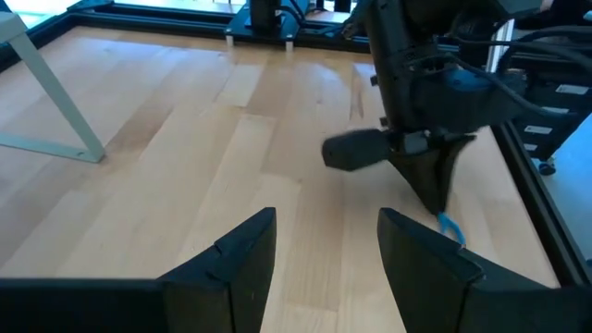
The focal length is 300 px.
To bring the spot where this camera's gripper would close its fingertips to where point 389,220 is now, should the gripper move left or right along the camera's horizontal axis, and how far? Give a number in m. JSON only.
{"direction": "right", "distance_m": 0.018}

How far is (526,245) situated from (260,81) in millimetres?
382

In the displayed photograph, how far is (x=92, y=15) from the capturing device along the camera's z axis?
1.832 ft

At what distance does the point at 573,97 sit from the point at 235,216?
59.6 cm

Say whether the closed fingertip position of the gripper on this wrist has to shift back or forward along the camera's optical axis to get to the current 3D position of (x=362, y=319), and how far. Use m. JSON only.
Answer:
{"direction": "forward", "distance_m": 0.121}

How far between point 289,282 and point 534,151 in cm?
60.3

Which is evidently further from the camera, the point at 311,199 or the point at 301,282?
the point at 311,199

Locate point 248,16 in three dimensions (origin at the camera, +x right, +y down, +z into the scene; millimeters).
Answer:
(-94, -285, 554)

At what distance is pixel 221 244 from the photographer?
0.074 metres

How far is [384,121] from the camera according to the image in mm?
297

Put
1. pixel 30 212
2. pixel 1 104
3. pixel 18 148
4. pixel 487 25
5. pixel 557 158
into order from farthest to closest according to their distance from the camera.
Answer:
pixel 557 158
pixel 1 104
pixel 18 148
pixel 30 212
pixel 487 25

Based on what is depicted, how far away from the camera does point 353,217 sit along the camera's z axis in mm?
293

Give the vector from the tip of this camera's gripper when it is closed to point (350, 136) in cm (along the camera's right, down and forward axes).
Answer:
(3.4, -4.7, 14.8)

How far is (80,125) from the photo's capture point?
29.8 cm

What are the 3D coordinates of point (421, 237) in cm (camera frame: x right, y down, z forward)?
(3.3, 1.8, 8.0)

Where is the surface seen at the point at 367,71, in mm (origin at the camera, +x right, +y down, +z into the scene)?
(112, -158, 484)

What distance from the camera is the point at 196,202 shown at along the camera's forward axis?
0.987ft

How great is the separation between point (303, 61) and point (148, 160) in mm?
294

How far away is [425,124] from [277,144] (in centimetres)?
17.1

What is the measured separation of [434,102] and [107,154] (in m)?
0.345

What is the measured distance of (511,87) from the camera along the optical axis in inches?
8.38

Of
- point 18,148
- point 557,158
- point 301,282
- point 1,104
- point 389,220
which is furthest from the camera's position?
point 557,158

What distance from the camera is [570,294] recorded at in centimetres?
3.9

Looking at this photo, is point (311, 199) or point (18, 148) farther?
point (18, 148)

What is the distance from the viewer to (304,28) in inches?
20.92

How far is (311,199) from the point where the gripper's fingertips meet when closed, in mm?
199

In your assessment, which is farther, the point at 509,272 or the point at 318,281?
the point at 318,281
